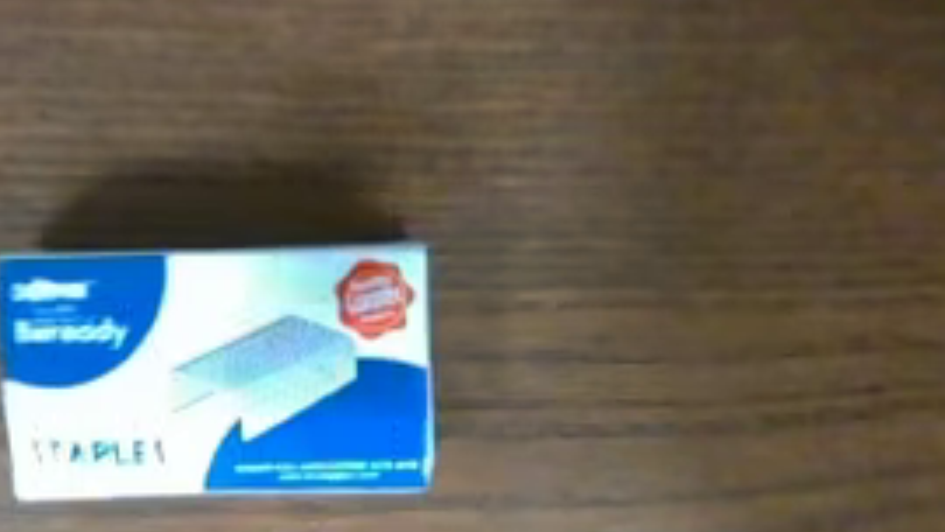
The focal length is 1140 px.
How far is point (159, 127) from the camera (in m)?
0.147
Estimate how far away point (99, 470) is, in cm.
14.0
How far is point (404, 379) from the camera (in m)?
0.136
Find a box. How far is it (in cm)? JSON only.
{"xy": [215, 372], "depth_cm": 13.6}
